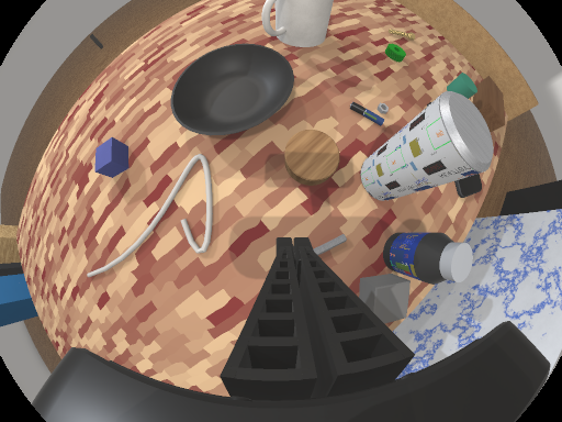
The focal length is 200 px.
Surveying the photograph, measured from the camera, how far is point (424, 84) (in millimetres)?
214

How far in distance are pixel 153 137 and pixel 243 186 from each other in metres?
0.14

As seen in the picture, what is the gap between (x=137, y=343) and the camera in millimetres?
181

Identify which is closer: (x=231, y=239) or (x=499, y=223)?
(x=231, y=239)

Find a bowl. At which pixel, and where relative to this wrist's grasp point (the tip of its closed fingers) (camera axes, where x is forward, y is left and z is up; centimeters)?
(232, 89), offset (8.1, 6.8, 17.6)

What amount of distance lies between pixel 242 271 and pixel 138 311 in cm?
16.1

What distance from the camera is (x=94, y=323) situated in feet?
0.59

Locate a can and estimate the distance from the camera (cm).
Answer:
(430, 150), 8.7 cm

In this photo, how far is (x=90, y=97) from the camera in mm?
218

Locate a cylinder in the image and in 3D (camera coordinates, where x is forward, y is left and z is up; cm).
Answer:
(311,157), at (17.9, -2.8, 5.0)

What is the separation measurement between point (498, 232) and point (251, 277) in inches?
32.90

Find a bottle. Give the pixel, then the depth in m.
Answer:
[428,256], 0.121 m

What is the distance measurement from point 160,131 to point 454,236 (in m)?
0.42

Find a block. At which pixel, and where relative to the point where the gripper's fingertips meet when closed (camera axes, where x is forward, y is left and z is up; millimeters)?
(385, 296), offset (25, -88, -51)

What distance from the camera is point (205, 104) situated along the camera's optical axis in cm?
20.4

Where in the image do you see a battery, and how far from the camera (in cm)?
[367, 113], 19.7 cm

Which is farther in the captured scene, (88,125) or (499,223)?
(499,223)

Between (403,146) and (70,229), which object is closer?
(403,146)

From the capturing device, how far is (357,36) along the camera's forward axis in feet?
0.73

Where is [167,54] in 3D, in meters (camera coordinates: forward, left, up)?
(0.220, 0.195, 0.268)

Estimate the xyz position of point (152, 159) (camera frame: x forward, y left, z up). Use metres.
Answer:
(0.202, 0.161, 0.064)

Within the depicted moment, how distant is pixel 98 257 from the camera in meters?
0.19

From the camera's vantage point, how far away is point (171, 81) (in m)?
0.21
